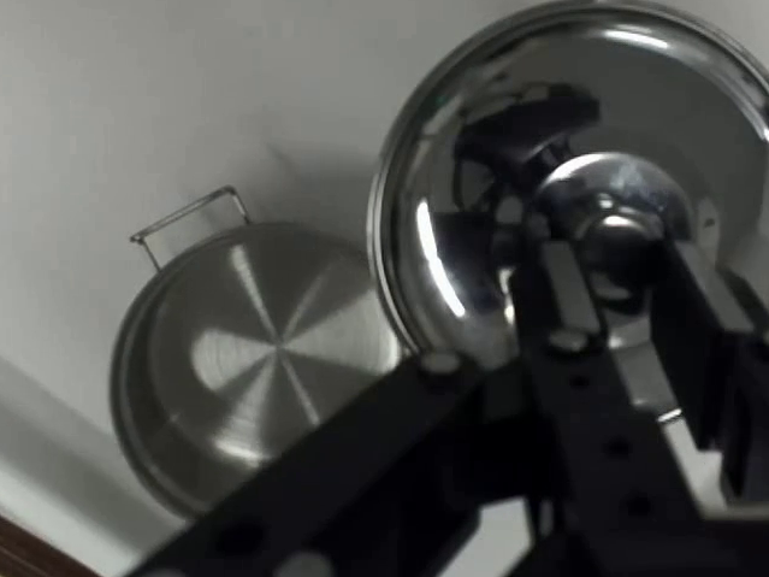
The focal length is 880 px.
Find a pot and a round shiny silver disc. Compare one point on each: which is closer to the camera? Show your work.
Pot: at (250, 360), depth ~ 30.0 cm
Round shiny silver disc: at (648, 95), depth ~ 19.0 cm
Depths: 19.0 < 30.0
Closer: round shiny silver disc
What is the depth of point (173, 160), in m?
0.290
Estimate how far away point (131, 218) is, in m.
0.290
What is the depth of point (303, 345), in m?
0.303
